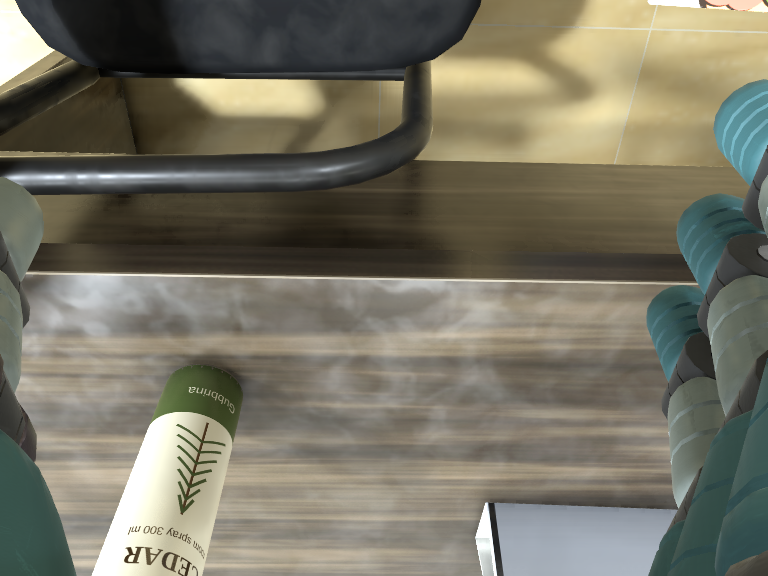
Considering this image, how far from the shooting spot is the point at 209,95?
1084mm

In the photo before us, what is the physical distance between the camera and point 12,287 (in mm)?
161

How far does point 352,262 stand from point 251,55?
0.963 feet

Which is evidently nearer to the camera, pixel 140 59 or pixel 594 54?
pixel 140 59

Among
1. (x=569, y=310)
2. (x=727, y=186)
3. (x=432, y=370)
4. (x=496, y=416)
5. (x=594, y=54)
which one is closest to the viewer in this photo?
(x=569, y=310)

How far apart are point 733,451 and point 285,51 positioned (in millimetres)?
566

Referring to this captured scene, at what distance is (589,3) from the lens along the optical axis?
100.4 centimetres

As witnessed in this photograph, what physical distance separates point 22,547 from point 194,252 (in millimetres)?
343

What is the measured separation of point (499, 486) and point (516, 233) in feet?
0.728

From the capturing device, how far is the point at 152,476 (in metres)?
0.365

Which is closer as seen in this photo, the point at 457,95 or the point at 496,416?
the point at 496,416

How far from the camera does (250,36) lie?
585 mm

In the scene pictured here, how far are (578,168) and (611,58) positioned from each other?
1.682 ft

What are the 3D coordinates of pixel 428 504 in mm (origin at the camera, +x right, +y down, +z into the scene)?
(40, 193, 550)

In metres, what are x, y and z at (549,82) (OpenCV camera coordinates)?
(0.290, -0.360, 1.079)

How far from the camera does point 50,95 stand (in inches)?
22.50

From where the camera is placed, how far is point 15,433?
133 millimetres

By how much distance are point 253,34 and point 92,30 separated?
0.496 ft

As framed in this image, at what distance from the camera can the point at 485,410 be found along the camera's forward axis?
479mm

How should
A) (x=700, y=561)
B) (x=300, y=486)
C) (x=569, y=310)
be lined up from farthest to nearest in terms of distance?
(x=300, y=486)
(x=569, y=310)
(x=700, y=561)

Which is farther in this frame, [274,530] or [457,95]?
[457,95]

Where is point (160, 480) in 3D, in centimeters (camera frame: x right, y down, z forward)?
(-13.2, 11.3, 36.2)

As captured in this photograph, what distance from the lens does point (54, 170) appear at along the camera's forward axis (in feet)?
1.473
